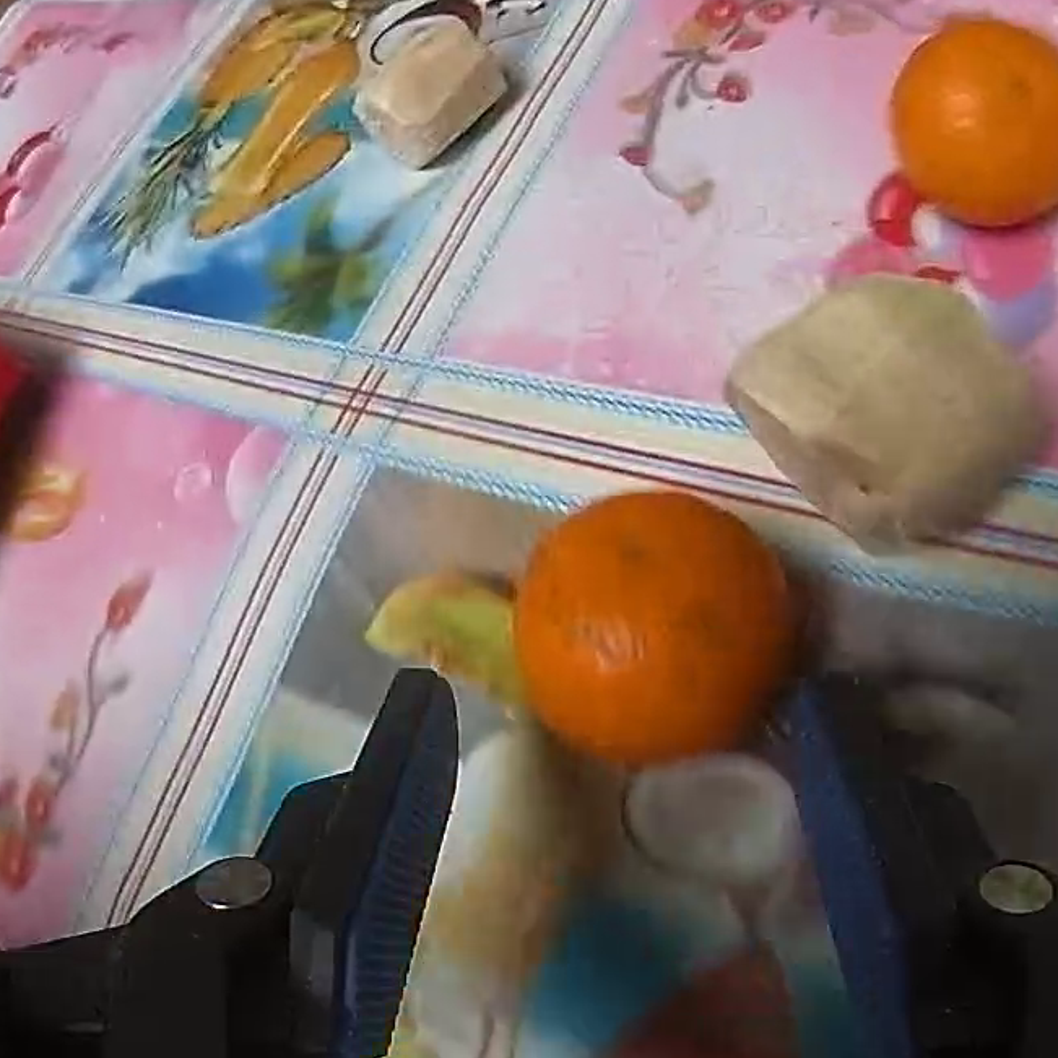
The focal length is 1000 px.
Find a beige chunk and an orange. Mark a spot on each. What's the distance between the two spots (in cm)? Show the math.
Beige chunk: at (884, 397), depth ~ 11.8 cm
Orange: at (650, 616), depth ~ 11.3 cm
Difference in the image plane ~ 3.8 cm
Depth difference = 11.8 - 11.3 = 0.5 cm
Straight-line distance = sqrt(difference in the image plane**2 + depth difference**2) = sqrt(3.8**2 + 0.5**2) = 3.8 cm
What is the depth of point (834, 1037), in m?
0.108
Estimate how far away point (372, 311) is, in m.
0.195
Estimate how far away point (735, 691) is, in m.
0.114
